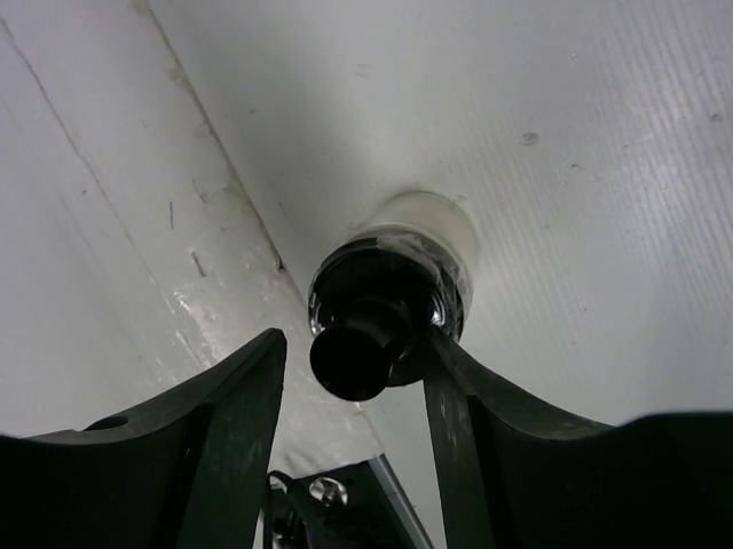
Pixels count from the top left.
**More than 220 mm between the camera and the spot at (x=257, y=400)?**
No.

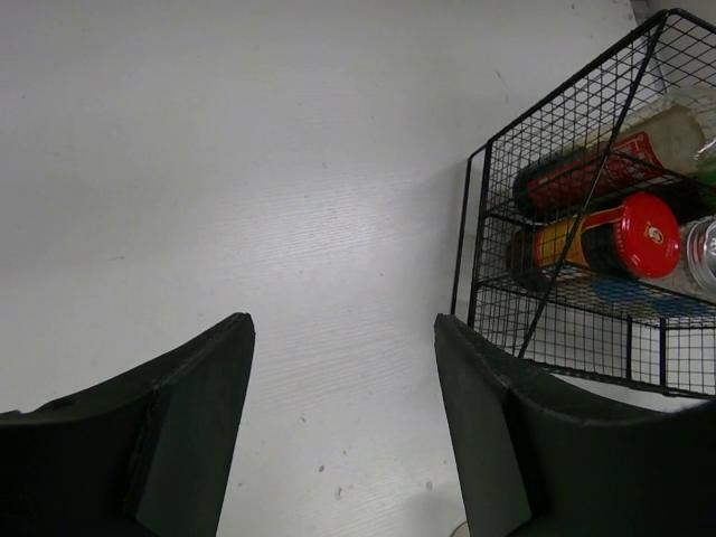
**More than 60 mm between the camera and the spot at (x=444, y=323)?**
Yes.

